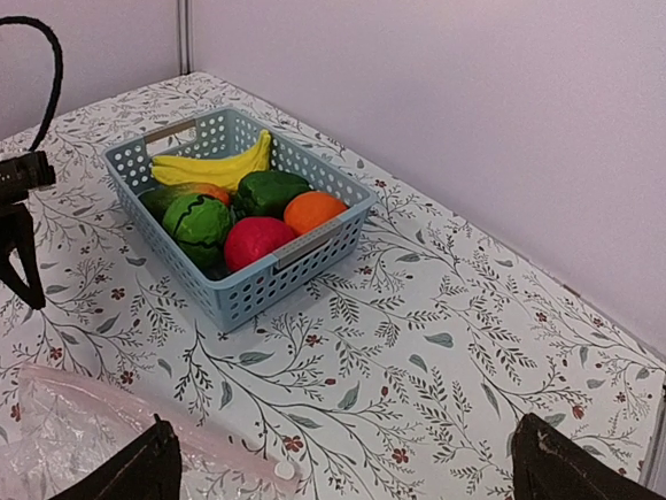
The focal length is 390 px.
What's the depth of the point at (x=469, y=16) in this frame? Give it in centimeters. 41.0 centimetres
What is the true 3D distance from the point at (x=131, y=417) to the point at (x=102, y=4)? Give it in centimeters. 83.5 centimetres
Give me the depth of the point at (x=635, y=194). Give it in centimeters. 36.4 centimetres
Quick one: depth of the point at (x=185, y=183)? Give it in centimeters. 45.1 centimetres
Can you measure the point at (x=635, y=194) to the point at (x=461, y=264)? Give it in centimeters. 24.0 centimetres
